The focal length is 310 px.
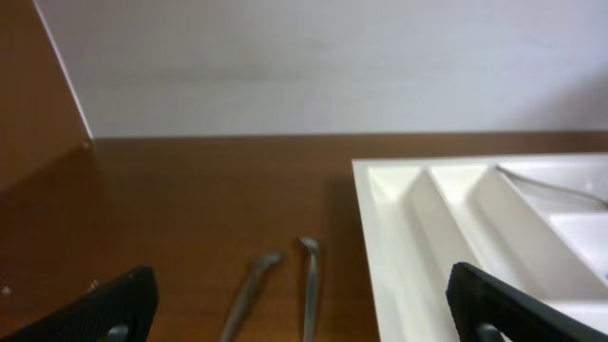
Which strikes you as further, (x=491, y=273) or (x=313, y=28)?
(x=313, y=28)

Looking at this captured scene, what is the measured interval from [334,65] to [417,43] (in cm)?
14.8

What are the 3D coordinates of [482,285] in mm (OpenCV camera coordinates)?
(45, 29, 78)

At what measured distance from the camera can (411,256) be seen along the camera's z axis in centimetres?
32.9

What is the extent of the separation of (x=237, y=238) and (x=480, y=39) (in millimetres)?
515

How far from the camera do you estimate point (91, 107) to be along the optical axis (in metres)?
0.656

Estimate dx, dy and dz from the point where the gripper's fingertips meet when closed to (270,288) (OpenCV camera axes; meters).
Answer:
(-0.034, 0.082, 0.210)

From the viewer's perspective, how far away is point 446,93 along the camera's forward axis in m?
0.573

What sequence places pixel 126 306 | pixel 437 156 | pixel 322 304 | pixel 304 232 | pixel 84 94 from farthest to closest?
1. pixel 84 94
2. pixel 437 156
3. pixel 304 232
4. pixel 322 304
5. pixel 126 306

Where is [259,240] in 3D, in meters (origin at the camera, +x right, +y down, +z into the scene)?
(-0.054, 0.082, 0.367)

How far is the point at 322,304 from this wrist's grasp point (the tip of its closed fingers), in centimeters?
21.1

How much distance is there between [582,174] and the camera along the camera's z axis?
1.246 feet

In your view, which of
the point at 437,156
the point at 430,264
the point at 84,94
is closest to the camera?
the point at 430,264

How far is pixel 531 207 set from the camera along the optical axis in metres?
0.314

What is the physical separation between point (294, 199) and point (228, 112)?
11.41 inches

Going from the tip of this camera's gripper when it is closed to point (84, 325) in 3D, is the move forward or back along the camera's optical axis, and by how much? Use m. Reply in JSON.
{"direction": "back", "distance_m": 0.030}

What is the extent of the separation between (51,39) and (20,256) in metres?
0.449

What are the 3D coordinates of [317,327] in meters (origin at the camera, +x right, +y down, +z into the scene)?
(0.011, 0.134, 0.266)

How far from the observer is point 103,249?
1.208 feet

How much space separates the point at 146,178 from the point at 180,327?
0.317 metres

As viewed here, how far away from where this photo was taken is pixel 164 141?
65.4cm

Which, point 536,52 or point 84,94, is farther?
point 84,94

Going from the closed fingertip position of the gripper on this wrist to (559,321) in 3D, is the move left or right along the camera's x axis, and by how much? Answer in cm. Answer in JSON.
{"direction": "right", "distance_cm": 5.1}

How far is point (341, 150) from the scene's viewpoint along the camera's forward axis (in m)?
0.566

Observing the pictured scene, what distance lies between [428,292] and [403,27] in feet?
1.435

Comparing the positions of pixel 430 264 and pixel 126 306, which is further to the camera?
pixel 430 264

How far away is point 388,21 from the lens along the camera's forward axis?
526 millimetres
